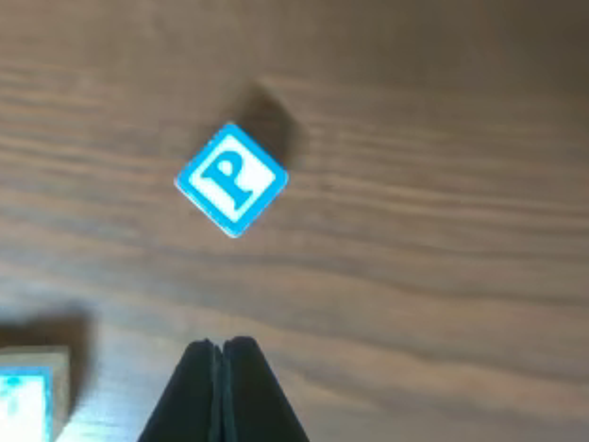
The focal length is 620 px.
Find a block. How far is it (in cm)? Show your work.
Pixel: (233, 178)
Edge pixels: (204, 210), (262, 148)
Size in the image = sqrt((262 - 204)**2 + (210 - 148)**2) = 85 px
Real size ~ 3.0 cm
Distance = focal length * real size / size in the image = 620 * 3.0 / 85 = 21.9 cm
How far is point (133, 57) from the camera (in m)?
0.25
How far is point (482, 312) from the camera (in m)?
0.24
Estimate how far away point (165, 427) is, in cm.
6.9
